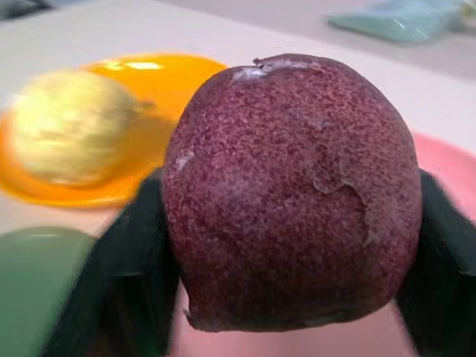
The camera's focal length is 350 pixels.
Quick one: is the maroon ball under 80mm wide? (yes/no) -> yes
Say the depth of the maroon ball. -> 59mm
